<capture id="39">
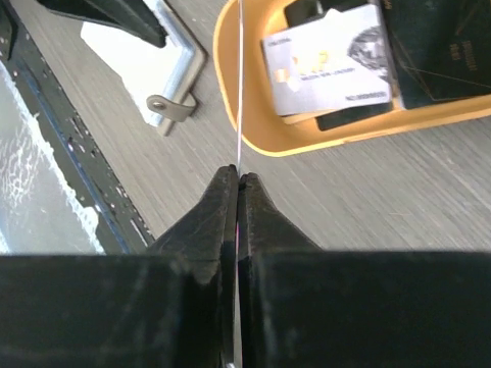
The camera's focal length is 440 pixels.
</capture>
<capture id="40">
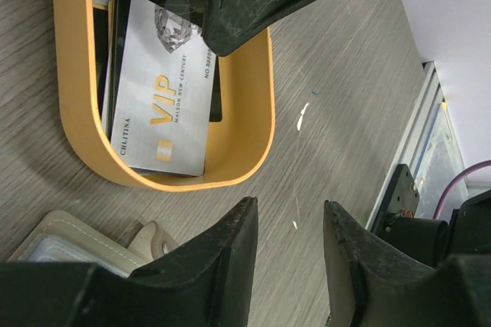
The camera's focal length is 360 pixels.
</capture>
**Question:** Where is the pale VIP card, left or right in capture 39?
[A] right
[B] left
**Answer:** [A] right

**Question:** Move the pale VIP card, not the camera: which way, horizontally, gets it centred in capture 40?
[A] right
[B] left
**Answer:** [A] right

